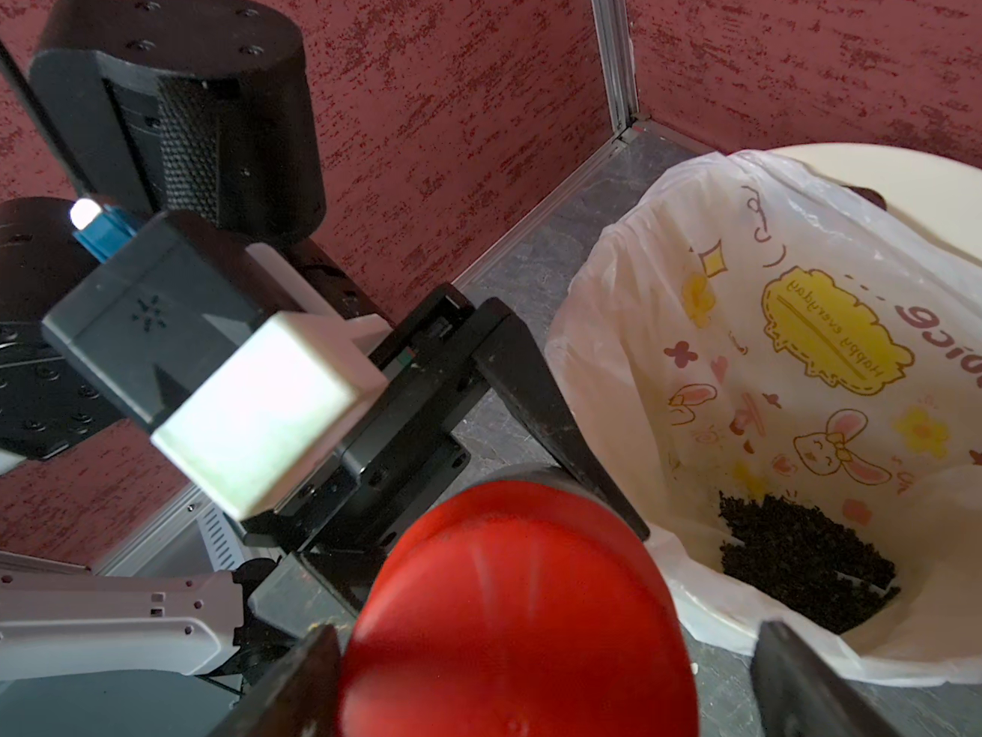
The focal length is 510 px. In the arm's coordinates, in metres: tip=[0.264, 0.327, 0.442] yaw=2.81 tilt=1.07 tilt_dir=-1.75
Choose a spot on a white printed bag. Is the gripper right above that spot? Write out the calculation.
White printed bag: at (844, 367)
Where the gripper would land: (546, 660)
Gap right in the picture ≈ 0.152 m
Gap up in the picture ≈ 0.190 m
Picture right, in the arm's axes = (cos(yaw), sin(yaw)) = (cos(2.81), sin(2.81)) = (-0.946, 0.326)
Picture up, in the arm's axes = (-sin(yaw), cos(yaw)) = (-0.326, -0.946)
Move = gap right × picture right + gap up × picture up = 0.152 × (-0.946, 0.326) + 0.190 × (-0.326, -0.946) = (-0.206, -0.130) m
New position = tip + move = (0.264, 0.327) + (-0.206, -0.130) = (0.058, 0.197) m
Distance to move = √((-0.206)² + (-0.130)²) = 0.244 m
Lined up (within 0.02 m)? 0.244 ≥ 0.02, so no
